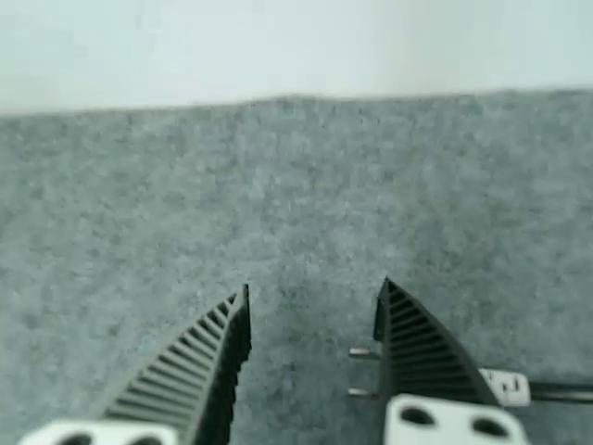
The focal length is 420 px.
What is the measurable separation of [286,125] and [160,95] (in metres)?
0.073

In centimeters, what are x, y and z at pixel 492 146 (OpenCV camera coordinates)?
(9.0, -3.5, 19.2)

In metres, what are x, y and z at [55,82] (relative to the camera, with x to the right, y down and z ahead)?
(-0.129, -0.076, 0.225)

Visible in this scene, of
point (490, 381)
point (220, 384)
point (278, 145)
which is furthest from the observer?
point (278, 145)

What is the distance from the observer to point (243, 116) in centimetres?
22.2

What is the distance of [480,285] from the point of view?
155 millimetres

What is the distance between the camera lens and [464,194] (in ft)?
0.586

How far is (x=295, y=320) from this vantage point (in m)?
0.155

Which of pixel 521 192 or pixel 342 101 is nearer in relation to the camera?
pixel 521 192

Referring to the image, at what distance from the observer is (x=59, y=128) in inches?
9.20

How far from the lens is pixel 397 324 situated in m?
0.105

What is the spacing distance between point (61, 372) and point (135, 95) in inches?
5.71

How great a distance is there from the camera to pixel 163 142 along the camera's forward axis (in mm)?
218

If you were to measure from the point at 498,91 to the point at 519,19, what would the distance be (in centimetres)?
3.8

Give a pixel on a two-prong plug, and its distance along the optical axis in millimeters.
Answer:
(505, 387), 130 millimeters

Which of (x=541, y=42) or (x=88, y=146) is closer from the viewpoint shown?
(x=541, y=42)

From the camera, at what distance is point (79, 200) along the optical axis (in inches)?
7.95

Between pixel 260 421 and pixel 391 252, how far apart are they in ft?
0.258
